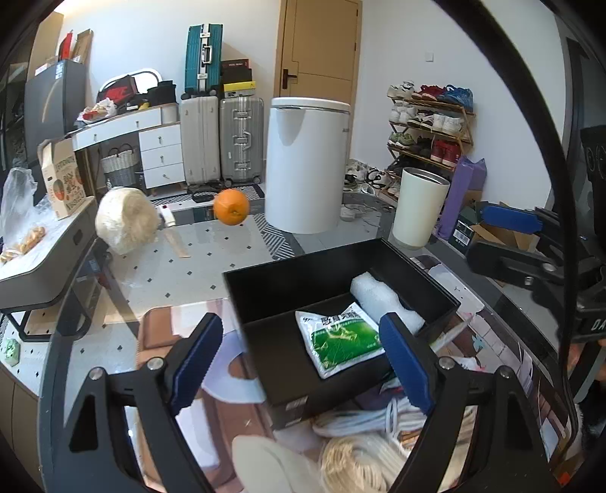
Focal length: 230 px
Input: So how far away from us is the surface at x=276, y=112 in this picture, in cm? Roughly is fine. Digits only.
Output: 30
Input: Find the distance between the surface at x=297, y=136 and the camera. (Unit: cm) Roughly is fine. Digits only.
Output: 31
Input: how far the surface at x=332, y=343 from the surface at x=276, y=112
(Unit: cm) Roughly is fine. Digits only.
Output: 32
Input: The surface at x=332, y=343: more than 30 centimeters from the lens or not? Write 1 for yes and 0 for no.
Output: 0
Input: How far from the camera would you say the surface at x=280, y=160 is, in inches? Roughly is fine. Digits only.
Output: 14
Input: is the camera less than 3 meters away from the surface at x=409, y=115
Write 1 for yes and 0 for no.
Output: 1
